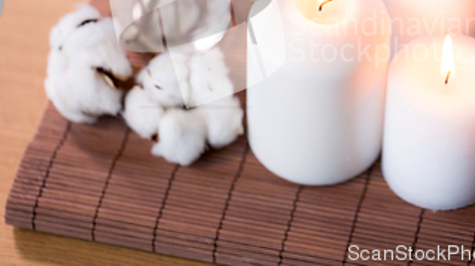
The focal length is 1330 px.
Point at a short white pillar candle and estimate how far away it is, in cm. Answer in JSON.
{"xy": [317, 78], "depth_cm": 67.9}
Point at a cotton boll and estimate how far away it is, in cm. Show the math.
Pixel: (167, 79)
Edges: (163, 54), (170, 106)
Span in the image = sqrt((170 - 163)^2 + (106 - 54)^2) = 52 px
Real span: about 2.9 cm
Distance from the camera = focal length * real span / span in the image = 1330 * 2.9 / 52 = 74.2 cm
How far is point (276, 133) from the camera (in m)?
0.718
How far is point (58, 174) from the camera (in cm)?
74.1
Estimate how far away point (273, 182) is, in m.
0.739
